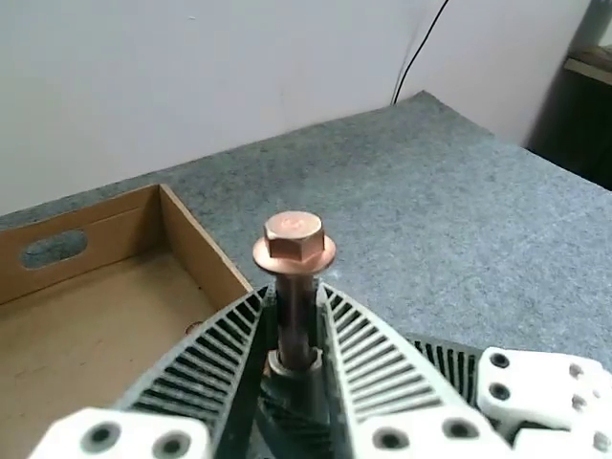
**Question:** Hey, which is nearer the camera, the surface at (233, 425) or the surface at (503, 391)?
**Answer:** The surface at (233, 425)

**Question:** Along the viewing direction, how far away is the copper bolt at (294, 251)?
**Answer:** 111 mm

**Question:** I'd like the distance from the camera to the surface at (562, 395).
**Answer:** 104 mm

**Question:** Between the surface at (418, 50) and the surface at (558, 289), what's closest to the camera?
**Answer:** The surface at (558, 289)

